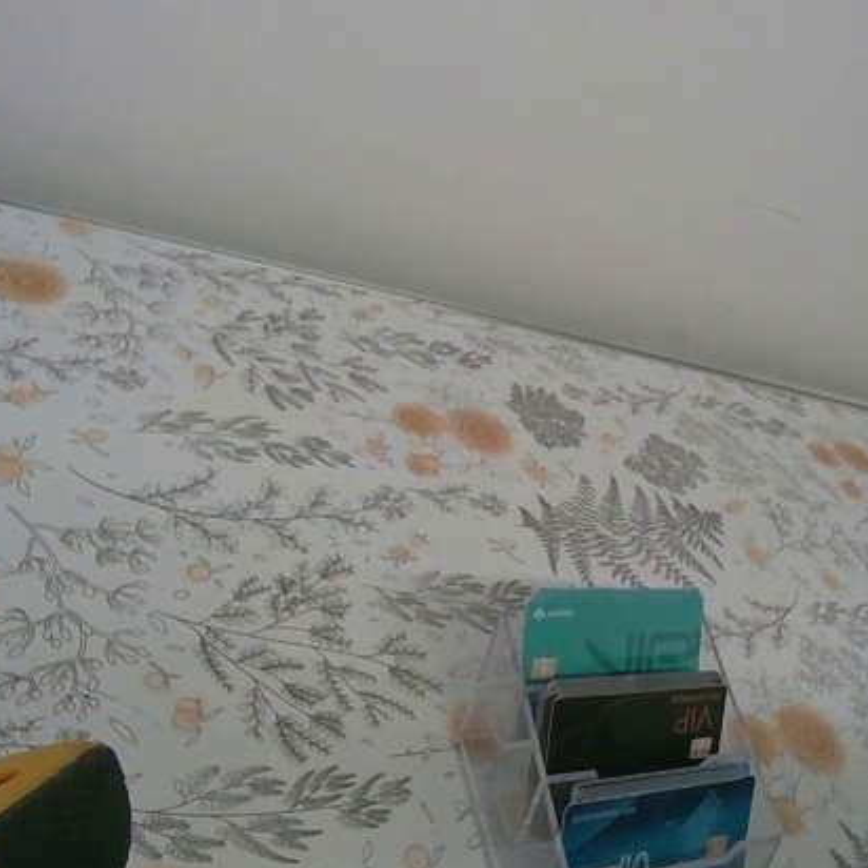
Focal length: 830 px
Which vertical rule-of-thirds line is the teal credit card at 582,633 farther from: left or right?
left
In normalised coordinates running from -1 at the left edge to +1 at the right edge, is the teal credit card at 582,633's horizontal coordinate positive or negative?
positive
